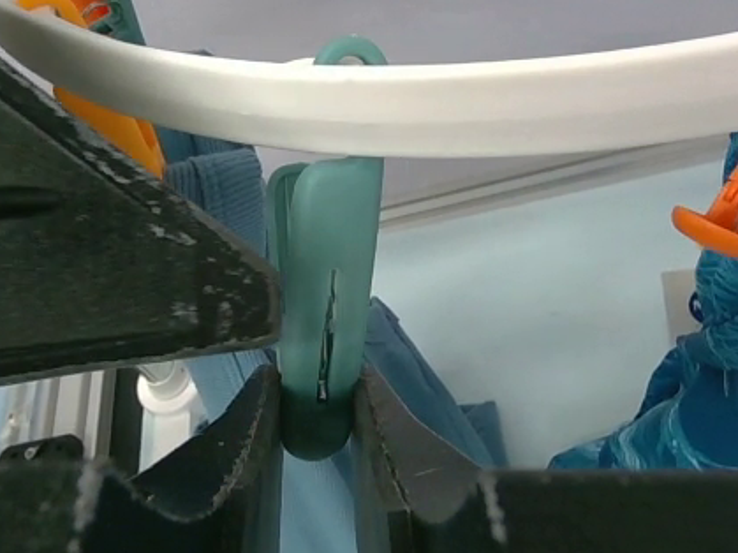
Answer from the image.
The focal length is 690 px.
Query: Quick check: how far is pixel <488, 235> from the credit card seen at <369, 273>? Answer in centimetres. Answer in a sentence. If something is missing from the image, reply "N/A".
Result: N/A
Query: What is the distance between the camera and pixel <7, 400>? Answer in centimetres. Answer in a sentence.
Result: I'd estimate 55.4 cm.
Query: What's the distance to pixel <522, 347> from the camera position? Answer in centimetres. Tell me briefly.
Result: Around 50.4 cm.
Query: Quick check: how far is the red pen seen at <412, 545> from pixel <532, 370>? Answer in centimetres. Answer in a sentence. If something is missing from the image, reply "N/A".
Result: N/A
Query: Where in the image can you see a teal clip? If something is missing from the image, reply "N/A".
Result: <324, 277>
